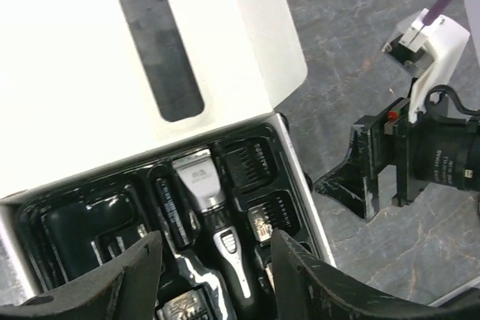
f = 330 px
### Which way — left or right — should the gripper slide to avoid the box near (70,104)?
Right

### If the robot moves its gripper to the left, does the gripper head toward the lid near (69,87)? Yes or no?
Yes

### Does moving the gripper forward 6.4 centimetres result in the fingertips stopping short of the box near (70,104)? Yes or no?
Yes

### Along the gripper's pointing axis, does a displacement of 8.5 centimetres leave the fingertips short of the plane level with the lid near (69,87)? Yes or no?
Yes

